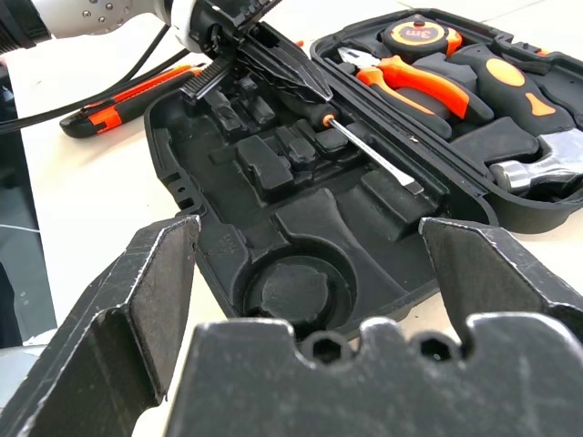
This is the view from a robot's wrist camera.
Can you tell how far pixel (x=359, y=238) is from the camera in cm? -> 19.4 centimeters
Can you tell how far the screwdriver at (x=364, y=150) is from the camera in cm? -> 22.6 centimeters
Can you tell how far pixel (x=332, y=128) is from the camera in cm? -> 24.4 centimeters
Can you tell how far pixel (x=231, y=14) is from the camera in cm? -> 24.7 centimeters
